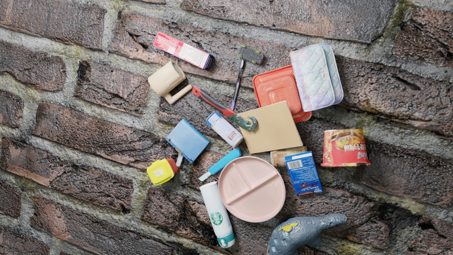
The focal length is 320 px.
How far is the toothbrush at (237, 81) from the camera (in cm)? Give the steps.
Edges: (243, 59), (232, 110)
Actual size across the line of sight ≈ 17.6 cm
Size in the image = √((243 - 232)² + (110 - 59)²) = 52 px
Distance = focal length · actual size / size in the image = 320 · 17.6 / 52 = 108.3 cm
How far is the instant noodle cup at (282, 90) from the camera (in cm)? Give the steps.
Edges: (279, 68), (295, 123)
Actual size across the line of sight ≈ 18.3 cm
Size in the image = √((295 - 279)² + (123 - 68)²) = 57 px
Distance = focal length · actual size / size in the image = 320 · 18.3 / 57 = 102.7 cm
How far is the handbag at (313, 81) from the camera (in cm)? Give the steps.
Edges: (309, 45), (325, 107)
Actual size across the line of sight ≈ 19.3 cm
Size in the image = √((325 - 309)² + (107 - 45)²) = 64 px
Distance = focal length · actual size / size in the image = 320 · 19.3 / 64 = 96.5 cm
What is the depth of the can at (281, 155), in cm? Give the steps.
Edges: (270, 156), (307, 150)
Actual size across the line of sight ≈ 12.2 cm
Size in the image = √((307 - 270)² + (156 - 150)²) = 37 px
Distance = focal length · actual size / size in the image = 320 · 12.2 / 37 = 105.5 cm
